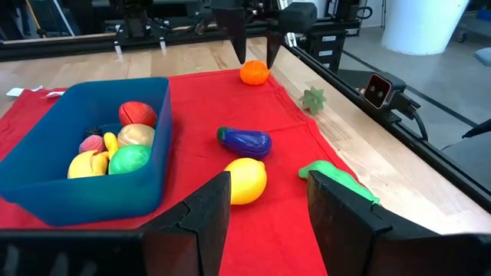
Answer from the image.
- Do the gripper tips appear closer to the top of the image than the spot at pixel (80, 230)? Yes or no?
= Yes
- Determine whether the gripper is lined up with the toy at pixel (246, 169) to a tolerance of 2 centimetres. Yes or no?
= No
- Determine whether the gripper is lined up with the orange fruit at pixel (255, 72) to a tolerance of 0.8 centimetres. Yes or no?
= No
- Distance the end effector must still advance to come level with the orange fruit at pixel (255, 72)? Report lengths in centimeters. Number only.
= 36.4
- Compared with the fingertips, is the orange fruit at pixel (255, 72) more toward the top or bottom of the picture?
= Top
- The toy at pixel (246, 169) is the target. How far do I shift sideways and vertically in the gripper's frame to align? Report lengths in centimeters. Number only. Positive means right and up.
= [-1.2, -5.1]
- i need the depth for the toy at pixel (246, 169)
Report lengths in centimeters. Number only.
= 23.7
